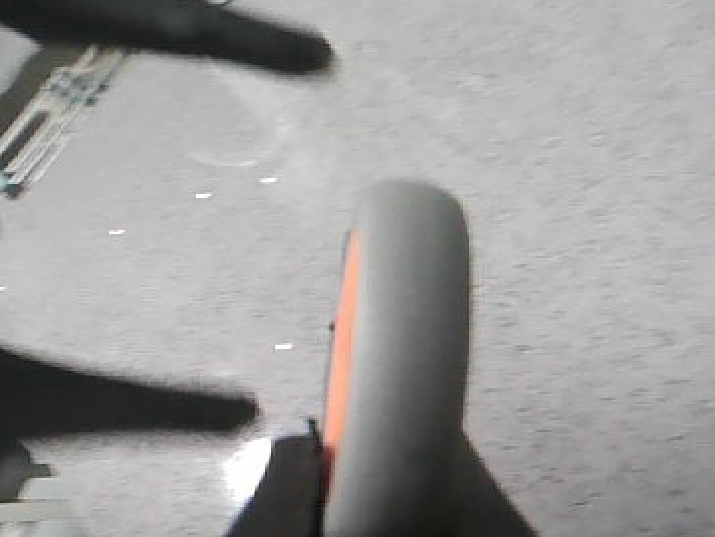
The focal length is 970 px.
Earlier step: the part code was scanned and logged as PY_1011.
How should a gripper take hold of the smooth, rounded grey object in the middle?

Gently, across its narrow sides

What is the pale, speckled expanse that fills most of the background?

A flat surface, probably a floor

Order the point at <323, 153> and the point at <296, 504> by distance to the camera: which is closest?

The point at <296, 504>.

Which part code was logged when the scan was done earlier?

PY_1011

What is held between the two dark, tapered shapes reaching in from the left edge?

Nothing

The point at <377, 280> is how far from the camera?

Approx. 82mm.

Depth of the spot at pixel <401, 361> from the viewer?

Approx. 78mm.

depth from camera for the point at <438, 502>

Approx. 81mm.

